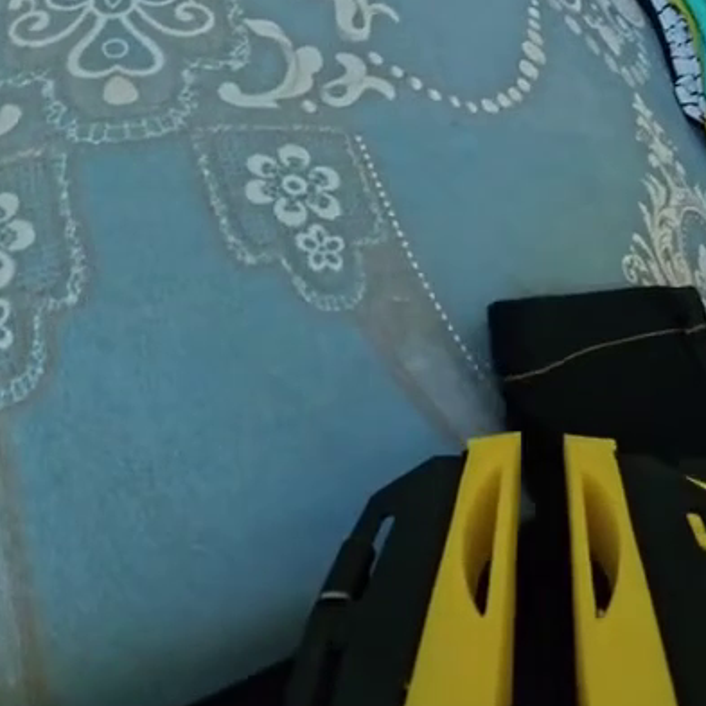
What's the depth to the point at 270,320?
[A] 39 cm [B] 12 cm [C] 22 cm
C
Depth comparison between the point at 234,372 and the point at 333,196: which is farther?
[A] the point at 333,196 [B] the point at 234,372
A
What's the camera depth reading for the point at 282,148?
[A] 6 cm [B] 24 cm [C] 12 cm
B
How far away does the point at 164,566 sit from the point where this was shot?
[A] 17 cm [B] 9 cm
A
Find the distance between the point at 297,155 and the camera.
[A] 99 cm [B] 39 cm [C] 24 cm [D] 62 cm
C
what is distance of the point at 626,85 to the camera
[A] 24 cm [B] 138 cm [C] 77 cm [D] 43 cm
D
